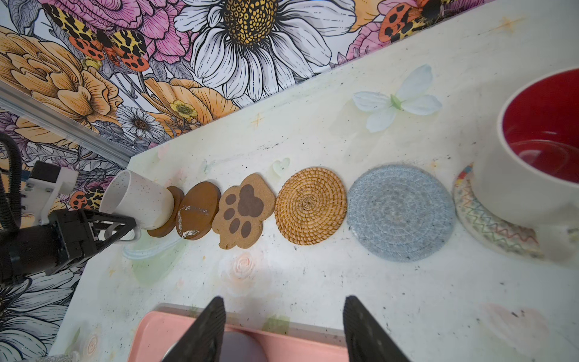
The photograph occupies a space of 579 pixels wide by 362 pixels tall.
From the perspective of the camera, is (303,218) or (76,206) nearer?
(303,218)

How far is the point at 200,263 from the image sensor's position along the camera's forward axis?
1.136ft

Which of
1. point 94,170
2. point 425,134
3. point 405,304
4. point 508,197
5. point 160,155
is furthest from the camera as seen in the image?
point 94,170

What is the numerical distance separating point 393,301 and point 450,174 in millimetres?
141

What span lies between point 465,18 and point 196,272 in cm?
53.7

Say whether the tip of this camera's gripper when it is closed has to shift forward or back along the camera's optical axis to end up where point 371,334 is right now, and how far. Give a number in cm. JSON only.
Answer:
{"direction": "back", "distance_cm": 2.5}

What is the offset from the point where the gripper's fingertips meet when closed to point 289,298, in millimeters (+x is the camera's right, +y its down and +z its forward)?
(8, 74, 158)

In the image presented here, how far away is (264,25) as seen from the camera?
0.342 m

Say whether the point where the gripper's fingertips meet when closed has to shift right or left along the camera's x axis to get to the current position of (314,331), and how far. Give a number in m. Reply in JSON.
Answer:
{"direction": "right", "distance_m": 0.035}

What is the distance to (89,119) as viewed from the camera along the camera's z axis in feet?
1.901

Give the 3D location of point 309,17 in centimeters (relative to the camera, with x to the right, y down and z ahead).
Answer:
(4.2, -26.4, 32.9)

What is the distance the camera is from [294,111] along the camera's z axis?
37.8 cm

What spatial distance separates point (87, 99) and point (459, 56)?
773 millimetres

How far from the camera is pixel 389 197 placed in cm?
23.4

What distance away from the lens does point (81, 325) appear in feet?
1.473

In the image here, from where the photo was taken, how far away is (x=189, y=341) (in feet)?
0.221

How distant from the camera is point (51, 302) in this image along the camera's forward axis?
527mm

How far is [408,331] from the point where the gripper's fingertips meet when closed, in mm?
166

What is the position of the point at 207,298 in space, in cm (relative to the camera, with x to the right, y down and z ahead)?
(-11.7, 15.4, 31.1)

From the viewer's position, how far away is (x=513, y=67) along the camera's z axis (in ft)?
0.759

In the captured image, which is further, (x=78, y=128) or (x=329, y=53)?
(x=78, y=128)

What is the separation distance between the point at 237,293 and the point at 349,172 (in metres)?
0.224

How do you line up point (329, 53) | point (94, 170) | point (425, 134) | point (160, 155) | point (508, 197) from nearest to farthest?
1. point (508, 197)
2. point (425, 134)
3. point (329, 53)
4. point (160, 155)
5. point (94, 170)

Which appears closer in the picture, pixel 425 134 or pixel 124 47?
pixel 425 134

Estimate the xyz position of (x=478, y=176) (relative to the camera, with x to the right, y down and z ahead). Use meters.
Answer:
(0.174, -0.013, 0.181)

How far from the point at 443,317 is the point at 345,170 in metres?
0.176

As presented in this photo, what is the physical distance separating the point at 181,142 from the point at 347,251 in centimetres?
50.8
